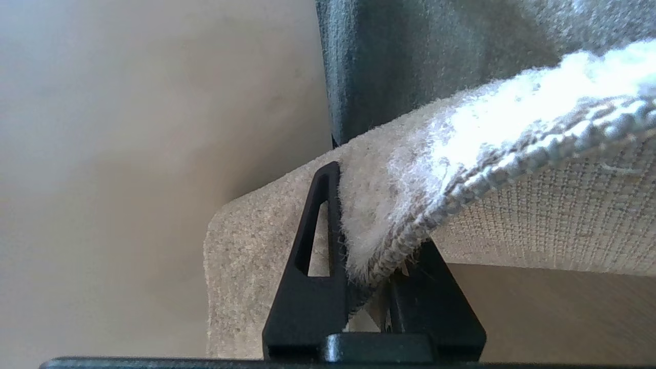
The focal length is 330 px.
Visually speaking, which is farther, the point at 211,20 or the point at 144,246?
the point at 144,246

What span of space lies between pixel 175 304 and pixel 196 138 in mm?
166

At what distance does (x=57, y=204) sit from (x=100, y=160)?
0.04 m

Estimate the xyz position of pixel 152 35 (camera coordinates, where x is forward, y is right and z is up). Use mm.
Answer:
(161, -86, 74)

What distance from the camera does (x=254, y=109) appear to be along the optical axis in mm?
215

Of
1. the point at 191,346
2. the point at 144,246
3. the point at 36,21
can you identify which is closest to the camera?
the point at 36,21

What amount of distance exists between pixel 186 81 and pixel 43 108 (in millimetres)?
66

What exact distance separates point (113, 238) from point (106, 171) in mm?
53

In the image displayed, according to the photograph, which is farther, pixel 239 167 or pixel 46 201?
pixel 239 167

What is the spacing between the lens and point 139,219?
21.8 cm

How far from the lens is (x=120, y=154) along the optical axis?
186 millimetres

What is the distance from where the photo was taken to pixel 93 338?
0.854ft

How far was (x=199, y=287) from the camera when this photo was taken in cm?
29.2

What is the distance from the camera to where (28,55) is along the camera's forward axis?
142 millimetres

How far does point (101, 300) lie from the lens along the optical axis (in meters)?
0.24

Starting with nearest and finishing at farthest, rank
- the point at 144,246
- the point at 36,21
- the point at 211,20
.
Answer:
the point at 36,21, the point at 211,20, the point at 144,246

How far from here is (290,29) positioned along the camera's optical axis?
0.652 feet

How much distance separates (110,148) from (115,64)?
0.05 m

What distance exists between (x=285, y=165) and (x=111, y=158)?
115mm

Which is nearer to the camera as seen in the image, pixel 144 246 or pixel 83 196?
pixel 83 196

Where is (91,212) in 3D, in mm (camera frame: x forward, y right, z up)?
(198, -143, -17)

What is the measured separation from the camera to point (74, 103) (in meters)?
0.16

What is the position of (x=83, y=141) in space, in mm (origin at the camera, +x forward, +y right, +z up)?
(172, -129, 23)
